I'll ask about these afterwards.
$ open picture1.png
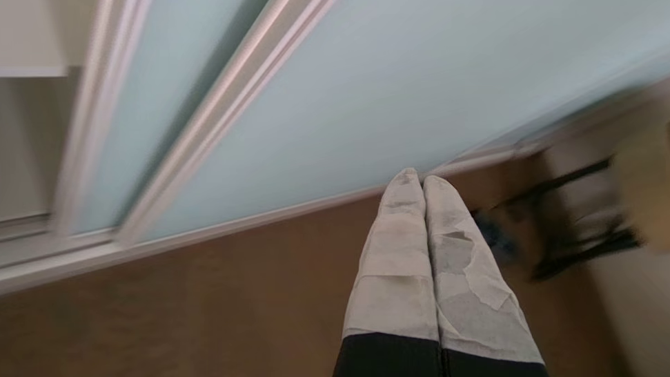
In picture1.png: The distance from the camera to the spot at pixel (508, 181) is 1.74 m.
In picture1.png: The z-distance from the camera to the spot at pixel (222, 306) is 1.02 m.
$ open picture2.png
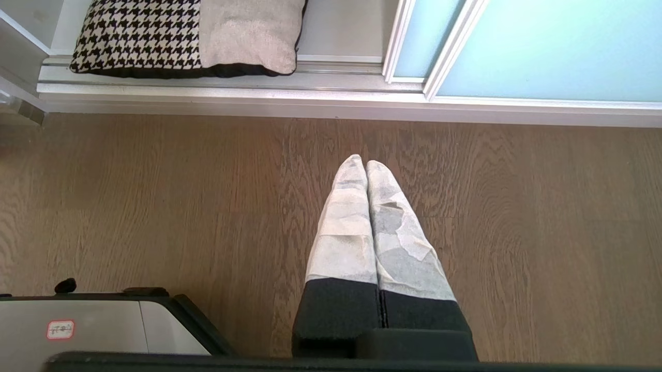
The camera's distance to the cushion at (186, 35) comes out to 0.62 m.
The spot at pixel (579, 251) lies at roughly 0.74 m from the camera.
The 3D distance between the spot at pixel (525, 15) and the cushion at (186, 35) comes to 0.58 m.
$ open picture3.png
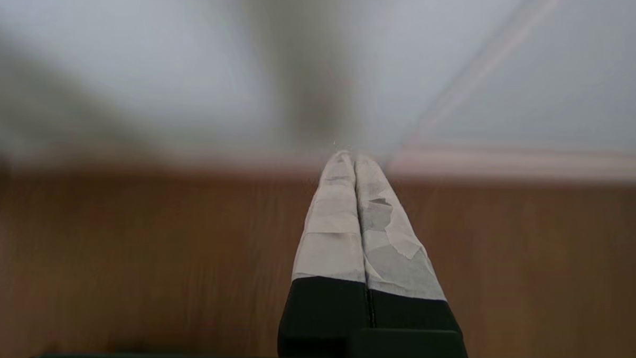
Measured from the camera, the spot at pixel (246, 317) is 0.79 m away.
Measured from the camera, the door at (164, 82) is 0.45 m away.
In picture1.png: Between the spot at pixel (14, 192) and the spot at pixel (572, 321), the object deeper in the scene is the spot at pixel (572, 321).
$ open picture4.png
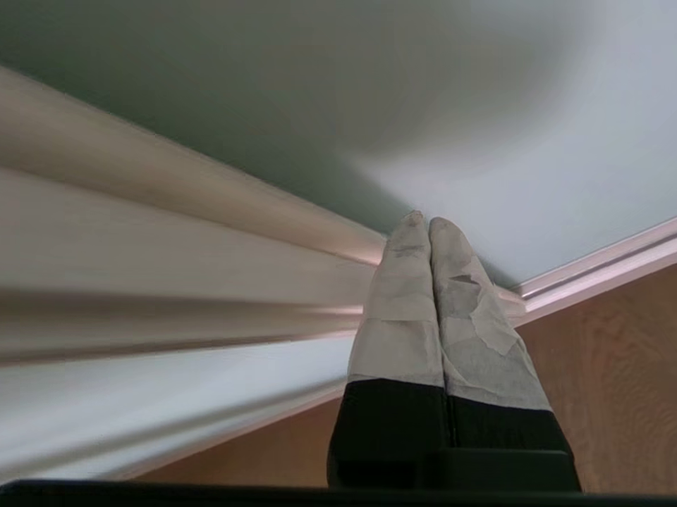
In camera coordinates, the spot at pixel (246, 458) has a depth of 0.92 m.
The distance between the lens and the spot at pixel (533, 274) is 0.64 m.
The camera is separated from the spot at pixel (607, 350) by 0.68 m.
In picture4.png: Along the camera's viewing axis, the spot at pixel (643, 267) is 0.62 m out.
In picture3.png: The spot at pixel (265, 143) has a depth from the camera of 0.67 m.
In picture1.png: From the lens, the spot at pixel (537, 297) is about 1.62 m away.
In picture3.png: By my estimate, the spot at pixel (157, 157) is 0.76 m from the camera.
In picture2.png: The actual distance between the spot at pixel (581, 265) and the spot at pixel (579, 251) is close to 0.03 m.
